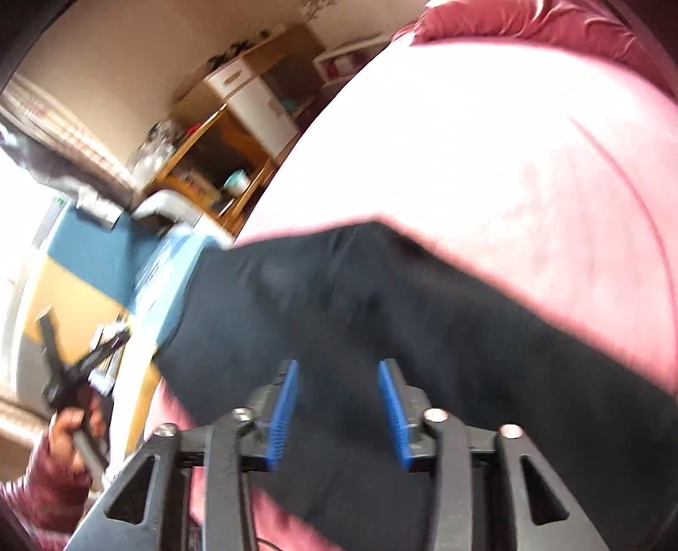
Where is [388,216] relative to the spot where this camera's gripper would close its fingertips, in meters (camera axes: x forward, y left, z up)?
(0.120, -0.051, 0.114)

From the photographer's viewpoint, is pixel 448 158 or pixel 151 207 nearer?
pixel 448 158

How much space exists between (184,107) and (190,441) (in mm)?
1742

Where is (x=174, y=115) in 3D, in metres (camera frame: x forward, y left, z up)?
(1.115, 1.009, 1.123)

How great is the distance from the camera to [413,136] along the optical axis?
0.291m

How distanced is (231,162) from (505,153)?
1.433 m

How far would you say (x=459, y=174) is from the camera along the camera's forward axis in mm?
230

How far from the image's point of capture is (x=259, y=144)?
1.210 metres

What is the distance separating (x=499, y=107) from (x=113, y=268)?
1.322m

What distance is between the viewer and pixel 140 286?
83.4 cm

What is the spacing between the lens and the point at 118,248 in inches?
32.67

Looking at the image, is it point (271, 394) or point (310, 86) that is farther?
point (310, 86)

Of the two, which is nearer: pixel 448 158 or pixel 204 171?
pixel 448 158

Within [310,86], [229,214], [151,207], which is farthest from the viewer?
[310,86]

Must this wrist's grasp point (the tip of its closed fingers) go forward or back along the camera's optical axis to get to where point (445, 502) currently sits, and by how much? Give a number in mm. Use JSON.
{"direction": "back", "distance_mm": 87}

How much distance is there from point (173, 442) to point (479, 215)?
256 millimetres

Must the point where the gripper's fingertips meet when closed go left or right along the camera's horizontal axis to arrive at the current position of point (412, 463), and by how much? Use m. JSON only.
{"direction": "right", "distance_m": 0.022}

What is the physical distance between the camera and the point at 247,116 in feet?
3.626

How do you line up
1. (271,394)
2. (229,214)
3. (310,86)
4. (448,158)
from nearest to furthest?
(271,394)
(448,158)
(229,214)
(310,86)

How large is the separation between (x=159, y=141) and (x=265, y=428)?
1613mm

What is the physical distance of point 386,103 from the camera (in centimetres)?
37.4

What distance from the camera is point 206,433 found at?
2.82 inches

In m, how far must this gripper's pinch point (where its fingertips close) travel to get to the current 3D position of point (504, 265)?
0.149

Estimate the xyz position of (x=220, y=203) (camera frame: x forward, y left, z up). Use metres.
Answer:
(1.162, 0.575, 0.458)

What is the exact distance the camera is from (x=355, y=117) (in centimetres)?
39.7

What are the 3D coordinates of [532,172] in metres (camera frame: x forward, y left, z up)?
(0.187, -0.201, 0.125)

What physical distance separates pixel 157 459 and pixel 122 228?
1.230m
